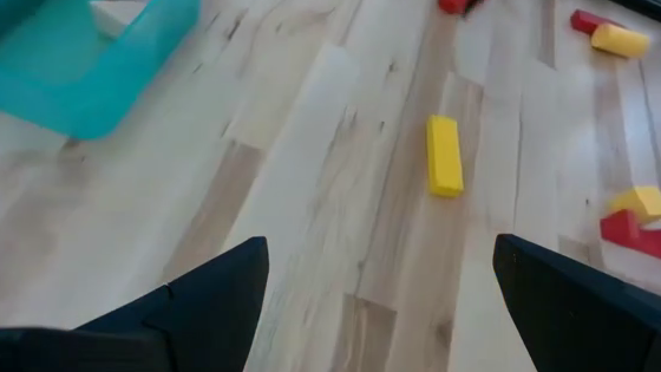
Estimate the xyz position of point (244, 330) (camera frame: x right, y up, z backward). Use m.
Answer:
(-0.020, -0.034, -0.090)

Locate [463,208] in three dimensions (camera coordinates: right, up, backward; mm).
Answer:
(114, -19, -324)

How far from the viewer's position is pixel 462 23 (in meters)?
0.45

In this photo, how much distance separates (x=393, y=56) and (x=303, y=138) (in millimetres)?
148

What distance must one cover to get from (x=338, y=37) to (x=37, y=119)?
0.864ft

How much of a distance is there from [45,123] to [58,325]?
0.445 ft

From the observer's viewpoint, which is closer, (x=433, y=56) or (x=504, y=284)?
(x=504, y=284)

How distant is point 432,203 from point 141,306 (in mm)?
278

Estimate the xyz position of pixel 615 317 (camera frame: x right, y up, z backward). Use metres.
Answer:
(0.048, -0.022, -0.062)

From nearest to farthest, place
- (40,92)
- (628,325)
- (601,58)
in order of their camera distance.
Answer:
1. (628,325)
2. (40,92)
3. (601,58)

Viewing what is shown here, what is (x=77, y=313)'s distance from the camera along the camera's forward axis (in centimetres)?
22.9

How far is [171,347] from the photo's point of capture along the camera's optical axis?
0.201 ft

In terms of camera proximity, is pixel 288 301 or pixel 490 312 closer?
pixel 288 301

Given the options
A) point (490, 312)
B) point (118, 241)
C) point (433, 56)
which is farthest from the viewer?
point (433, 56)

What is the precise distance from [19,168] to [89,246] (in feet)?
0.24

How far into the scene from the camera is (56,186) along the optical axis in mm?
260

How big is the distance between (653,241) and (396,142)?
25.1cm

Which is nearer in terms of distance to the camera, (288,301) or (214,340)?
(214,340)

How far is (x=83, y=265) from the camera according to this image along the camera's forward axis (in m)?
0.24

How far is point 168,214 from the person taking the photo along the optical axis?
0.27 metres

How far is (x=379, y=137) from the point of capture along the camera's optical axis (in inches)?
13.38

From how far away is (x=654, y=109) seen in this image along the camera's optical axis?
45.6 centimetres

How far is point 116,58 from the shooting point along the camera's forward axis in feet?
0.82
